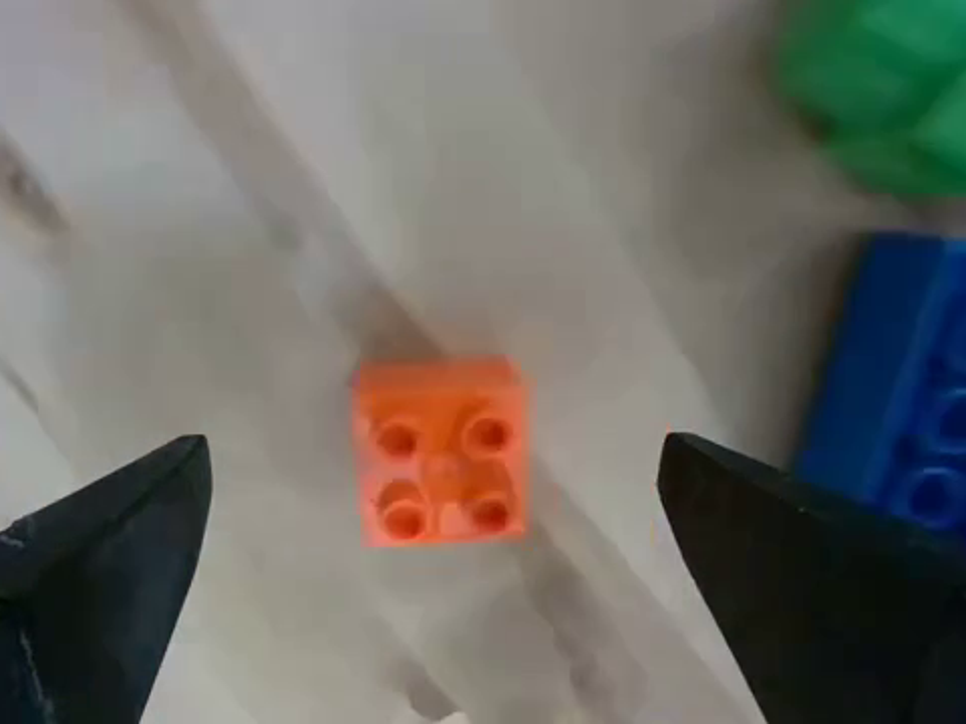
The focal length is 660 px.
**Question:** Suppose the image is a map with north at the top. Is the blue block at (956, 405) north of the green block at (926, 91)?
**Answer:** No.

**Question:** To look directly at the green block at (926, 91), should a person sharing the camera's viewpoint turn left or right?
**Answer:** Right.

**Question:** Which side of the gripper, left or right, faces away from the blue block at (956, 405) in the camera image?
**Answer:** Left.

**Question:** Suppose a haze effect is added that grows stronger toward the bottom of the picture; which of the green block at (926, 91) or the blue block at (956, 405) looks hazier?
**Answer:** The blue block.

**Question:** Turn this picture through a full turn: is the blue block at (956, 405) then on the right or left of it?
**Answer:** Right.

**Question:** Suppose the green block at (926, 91) is slid to the right in the camera's view while the gripper stays still. Relative to the gripper, is the green block at (926, 91) moving away from it or toward it?
**Answer:** Away from it.

